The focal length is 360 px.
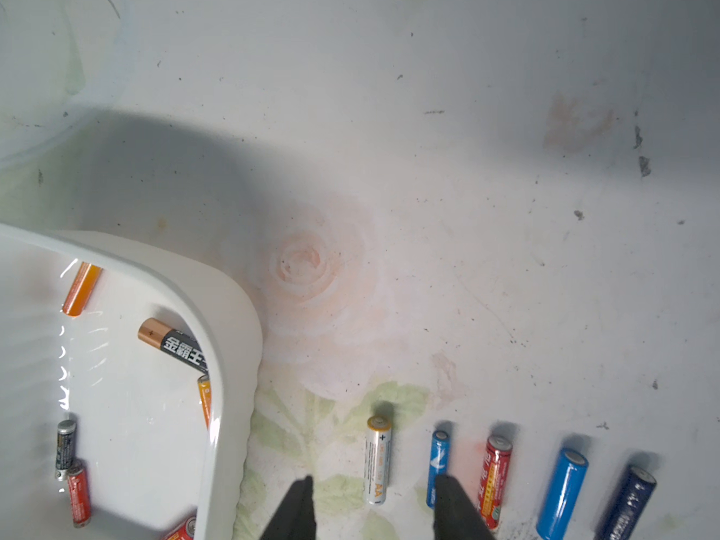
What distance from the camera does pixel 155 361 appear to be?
0.778 feet

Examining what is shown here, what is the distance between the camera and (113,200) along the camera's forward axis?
0.23 m

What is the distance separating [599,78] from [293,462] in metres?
0.26

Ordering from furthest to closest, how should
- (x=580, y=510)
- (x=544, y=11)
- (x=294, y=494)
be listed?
(x=580, y=510) > (x=544, y=11) > (x=294, y=494)

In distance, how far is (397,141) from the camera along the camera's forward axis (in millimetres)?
190

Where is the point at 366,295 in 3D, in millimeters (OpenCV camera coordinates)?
(4, 14, 205)

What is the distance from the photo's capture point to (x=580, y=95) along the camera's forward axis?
0.561 ft

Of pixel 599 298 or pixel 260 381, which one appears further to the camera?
pixel 260 381

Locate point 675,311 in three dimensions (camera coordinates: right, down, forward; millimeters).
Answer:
(155, 19, 177)

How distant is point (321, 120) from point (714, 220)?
19.4 centimetres

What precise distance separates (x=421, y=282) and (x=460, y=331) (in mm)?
33

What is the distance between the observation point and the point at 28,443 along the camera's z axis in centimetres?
24.1

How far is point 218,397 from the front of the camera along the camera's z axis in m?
0.16

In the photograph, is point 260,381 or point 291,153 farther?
point 260,381

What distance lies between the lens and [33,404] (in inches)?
9.42

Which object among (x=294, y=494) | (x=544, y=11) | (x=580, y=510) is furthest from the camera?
(x=580, y=510)

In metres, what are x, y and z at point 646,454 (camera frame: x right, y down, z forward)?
(0.154, 0.092, 0.190)

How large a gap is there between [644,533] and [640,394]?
79mm

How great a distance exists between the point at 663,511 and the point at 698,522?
0.02 meters

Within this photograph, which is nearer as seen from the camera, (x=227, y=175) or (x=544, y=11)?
(x=544, y=11)

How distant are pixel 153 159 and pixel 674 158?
271 mm

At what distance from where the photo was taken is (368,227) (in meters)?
0.20

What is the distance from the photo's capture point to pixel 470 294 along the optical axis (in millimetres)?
194
